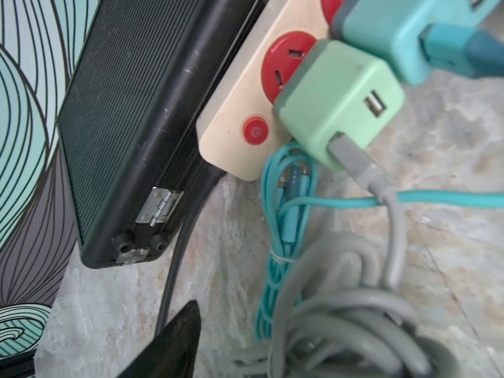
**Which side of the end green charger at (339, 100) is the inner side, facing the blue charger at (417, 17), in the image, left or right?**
Right

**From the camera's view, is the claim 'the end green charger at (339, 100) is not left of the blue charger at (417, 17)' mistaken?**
Yes

